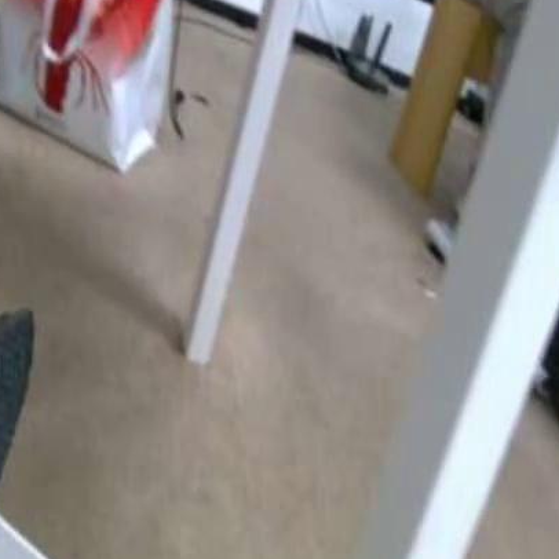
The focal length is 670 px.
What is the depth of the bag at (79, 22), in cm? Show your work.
Real span ≈ 30.4 cm
Edge pixels: (4, 8), (170, 40)
Span in pixels = √((170 - 4)² + (40 - 8)²) = 169 px
Distance = focal length × real span / span in pixels = 670 × 30.4 / 169 = 120.5 cm
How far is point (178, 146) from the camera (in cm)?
147.7
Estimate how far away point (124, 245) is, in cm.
105.8
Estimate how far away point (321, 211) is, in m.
1.491
